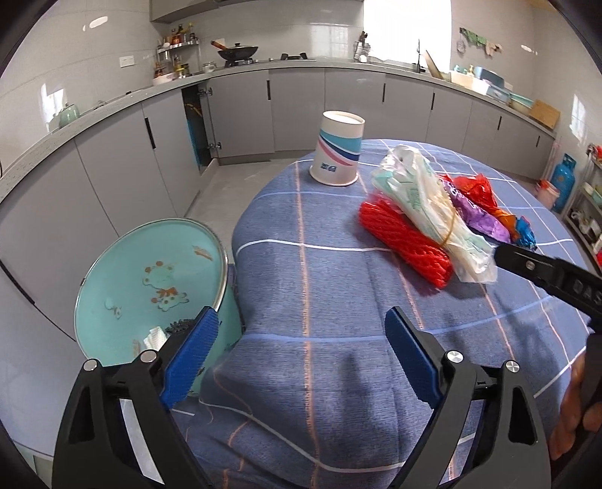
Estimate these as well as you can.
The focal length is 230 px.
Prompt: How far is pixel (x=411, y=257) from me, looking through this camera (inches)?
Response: approximately 7.4 inches

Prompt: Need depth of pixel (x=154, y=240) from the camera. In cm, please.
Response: approximately 29.1 centimetres

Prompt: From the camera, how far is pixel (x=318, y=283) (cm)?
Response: approximately 17.7 centimetres

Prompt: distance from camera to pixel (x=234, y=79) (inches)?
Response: approximately 48.4 inches

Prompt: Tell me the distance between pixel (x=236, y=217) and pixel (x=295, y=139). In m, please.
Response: approximately 0.800 metres

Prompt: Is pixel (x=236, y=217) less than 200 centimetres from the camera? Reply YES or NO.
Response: YES

